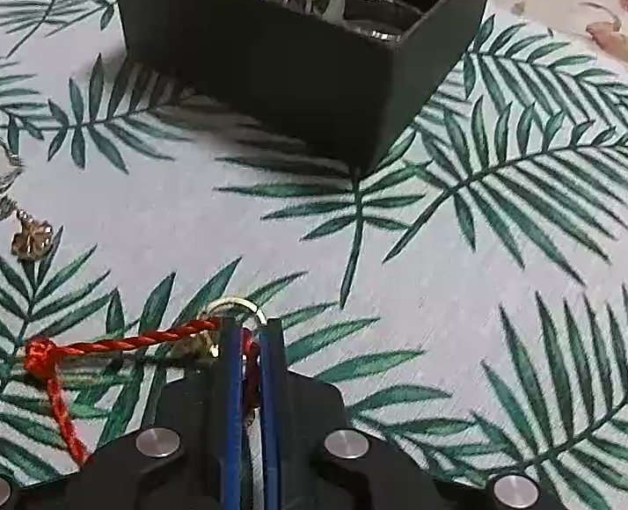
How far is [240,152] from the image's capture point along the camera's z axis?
199 mm

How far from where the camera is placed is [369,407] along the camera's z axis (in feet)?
0.486

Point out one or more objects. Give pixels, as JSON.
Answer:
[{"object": "red cord bracelet", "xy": [113, 345]}]

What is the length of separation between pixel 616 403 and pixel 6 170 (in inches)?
9.23

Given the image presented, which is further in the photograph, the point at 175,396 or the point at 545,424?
the point at 545,424

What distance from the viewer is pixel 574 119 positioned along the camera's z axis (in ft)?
0.755

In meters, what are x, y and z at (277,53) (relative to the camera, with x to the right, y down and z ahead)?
(-0.012, -0.068, 0.176)

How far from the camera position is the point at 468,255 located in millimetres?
180

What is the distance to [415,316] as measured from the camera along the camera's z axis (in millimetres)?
166

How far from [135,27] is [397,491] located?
0.679 ft

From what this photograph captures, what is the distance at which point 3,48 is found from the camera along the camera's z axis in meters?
0.231

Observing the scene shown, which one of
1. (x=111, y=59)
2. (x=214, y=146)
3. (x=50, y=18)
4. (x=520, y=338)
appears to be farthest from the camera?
(x=50, y=18)

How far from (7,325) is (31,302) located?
0.037 ft

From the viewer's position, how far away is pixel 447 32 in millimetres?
195

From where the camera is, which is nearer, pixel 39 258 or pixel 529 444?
pixel 529 444

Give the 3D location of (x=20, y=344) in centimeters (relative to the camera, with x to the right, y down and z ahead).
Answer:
(-8.8, 2.9, 14.6)

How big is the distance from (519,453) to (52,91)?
0.750 feet

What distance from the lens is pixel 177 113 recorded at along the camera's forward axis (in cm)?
20.9
